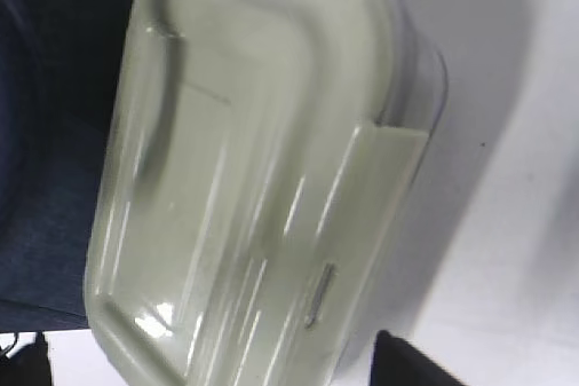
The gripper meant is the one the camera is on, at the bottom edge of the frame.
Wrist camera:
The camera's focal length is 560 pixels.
> The lid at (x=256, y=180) closer than 3 in to the fingertips?
yes
